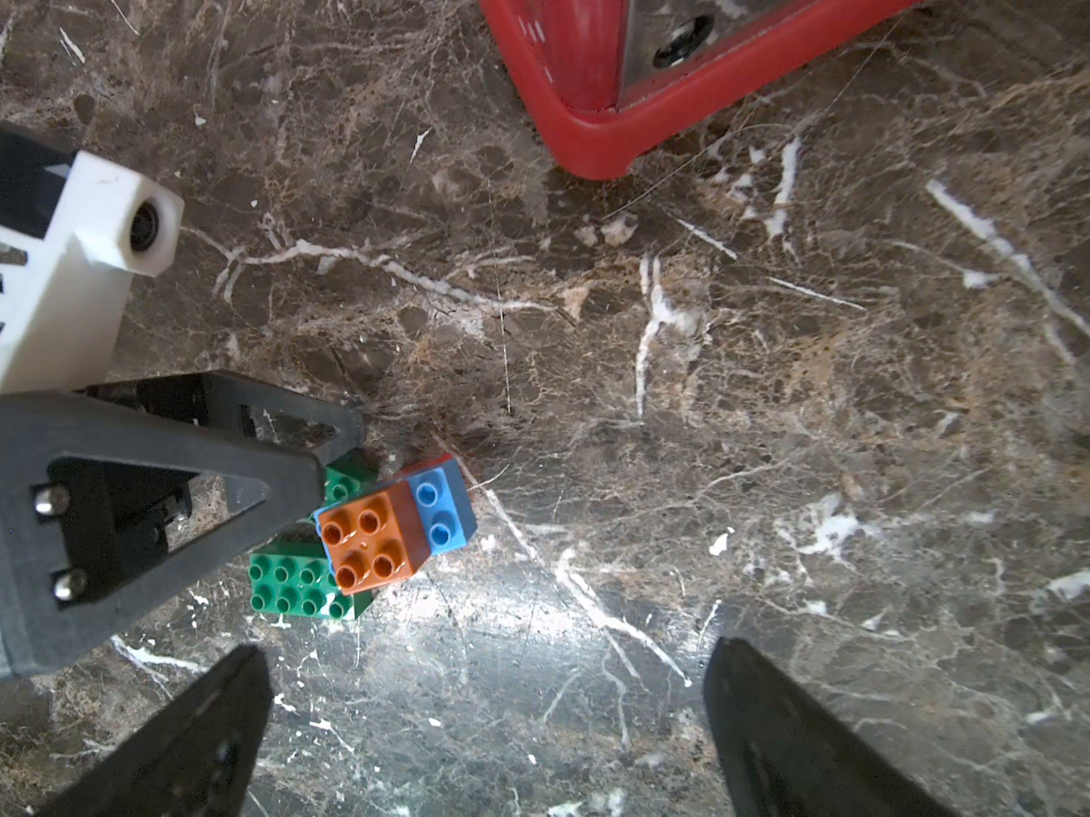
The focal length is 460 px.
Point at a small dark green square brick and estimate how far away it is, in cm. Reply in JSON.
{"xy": [290, 571], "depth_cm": 25.0}
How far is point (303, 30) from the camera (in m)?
0.247
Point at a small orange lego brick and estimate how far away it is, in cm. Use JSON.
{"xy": [372, 529], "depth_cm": 17.2}
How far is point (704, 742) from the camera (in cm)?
22.9
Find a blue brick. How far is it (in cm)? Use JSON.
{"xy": [440, 491], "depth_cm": 18.7}
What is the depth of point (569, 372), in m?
0.229
